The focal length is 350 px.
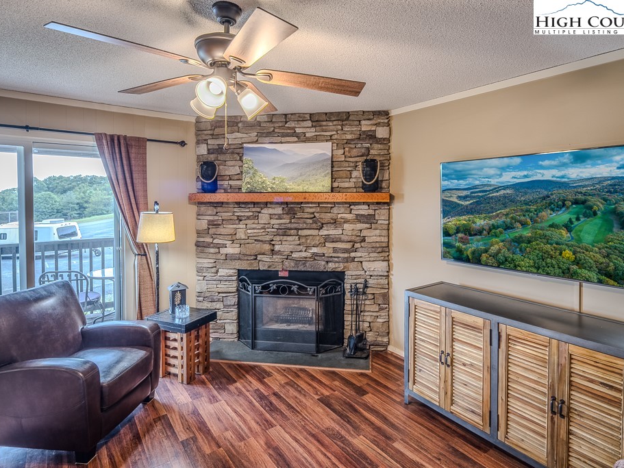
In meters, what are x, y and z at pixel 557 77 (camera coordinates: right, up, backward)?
(1.70, 1.08, -2.39)

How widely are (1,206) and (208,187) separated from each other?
5.78 feet

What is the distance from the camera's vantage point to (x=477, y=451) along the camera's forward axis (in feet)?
7.27

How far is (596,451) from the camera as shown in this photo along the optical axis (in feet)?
5.83

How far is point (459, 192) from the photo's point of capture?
2.90 m

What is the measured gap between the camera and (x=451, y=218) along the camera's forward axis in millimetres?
2988

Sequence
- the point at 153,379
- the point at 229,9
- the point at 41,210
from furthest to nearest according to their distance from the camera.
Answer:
the point at 41,210 > the point at 153,379 > the point at 229,9

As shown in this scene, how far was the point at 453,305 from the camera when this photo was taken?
7.98ft

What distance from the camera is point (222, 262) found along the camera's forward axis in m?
3.95

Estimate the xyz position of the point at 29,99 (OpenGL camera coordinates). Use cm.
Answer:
(-248, 118, -319)

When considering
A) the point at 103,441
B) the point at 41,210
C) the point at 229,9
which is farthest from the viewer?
the point at 41,210

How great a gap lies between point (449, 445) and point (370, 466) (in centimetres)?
58

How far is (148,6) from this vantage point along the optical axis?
1.71 meters

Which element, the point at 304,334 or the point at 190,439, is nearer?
the point at 190,439

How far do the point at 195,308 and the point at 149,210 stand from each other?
45.1 inches

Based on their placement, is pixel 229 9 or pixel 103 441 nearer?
pixel 229 9

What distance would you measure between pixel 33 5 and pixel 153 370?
238 cm

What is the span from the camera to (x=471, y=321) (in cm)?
233

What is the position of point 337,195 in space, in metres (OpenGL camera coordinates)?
(0.26, 0.39, -3.55)

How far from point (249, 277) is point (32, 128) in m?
2.38

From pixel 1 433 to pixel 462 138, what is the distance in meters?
3.80

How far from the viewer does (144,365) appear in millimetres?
2619

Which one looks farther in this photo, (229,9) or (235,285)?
(235,285)
